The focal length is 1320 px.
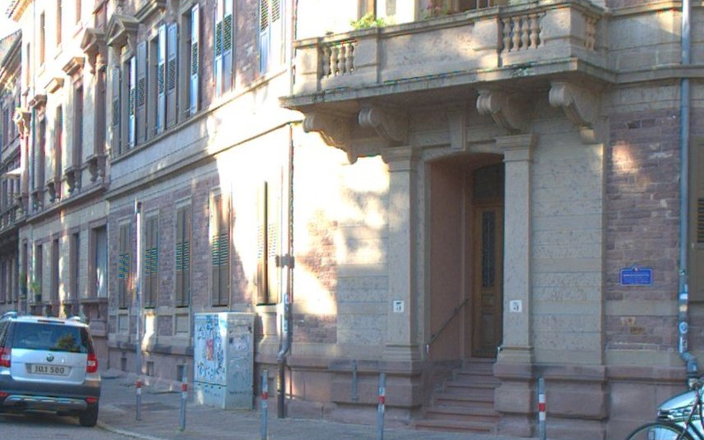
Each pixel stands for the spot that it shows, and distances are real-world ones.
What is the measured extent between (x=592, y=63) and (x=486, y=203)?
373cm

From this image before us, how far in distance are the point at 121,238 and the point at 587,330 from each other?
1791cm

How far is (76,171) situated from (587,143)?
78.6 feet

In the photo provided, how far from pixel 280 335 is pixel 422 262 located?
128 inches

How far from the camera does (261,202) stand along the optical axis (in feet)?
76.7

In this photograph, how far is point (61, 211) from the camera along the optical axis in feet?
137

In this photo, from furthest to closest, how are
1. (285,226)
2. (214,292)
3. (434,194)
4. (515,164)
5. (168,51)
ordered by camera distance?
(168,51) → (214,292) → (285,226) → (434,194) → (515,164)

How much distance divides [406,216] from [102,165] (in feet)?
56.6

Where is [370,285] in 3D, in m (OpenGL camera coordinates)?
(0.28, -0.95, -20.47)

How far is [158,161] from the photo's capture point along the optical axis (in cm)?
2976

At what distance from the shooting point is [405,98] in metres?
20.0

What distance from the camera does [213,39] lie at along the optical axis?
26541 mm

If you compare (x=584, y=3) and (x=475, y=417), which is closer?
(x=584, y=3)

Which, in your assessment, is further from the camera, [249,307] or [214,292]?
[214,292]

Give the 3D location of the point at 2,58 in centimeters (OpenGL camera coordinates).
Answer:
(-1667, 738, -6273)

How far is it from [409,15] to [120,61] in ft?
53.7

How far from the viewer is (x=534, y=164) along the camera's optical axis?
1887 cm

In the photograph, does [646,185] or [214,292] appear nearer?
[646,185]

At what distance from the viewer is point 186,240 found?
2789 cm

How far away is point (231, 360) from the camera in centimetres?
2279

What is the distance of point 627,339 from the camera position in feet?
59.4

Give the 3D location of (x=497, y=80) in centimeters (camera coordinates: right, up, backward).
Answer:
(195, 177, -1830)

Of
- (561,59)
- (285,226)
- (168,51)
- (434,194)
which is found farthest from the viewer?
(168,51)
